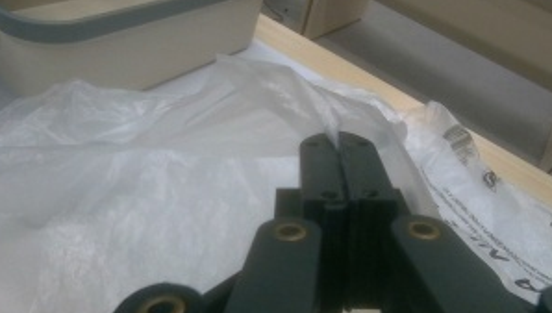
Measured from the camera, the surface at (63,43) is 27 centimetres away.
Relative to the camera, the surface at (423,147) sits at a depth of 34 centimetres.
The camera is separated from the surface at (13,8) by 42 centimetres.
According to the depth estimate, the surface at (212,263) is 26 centimetres from the camera.
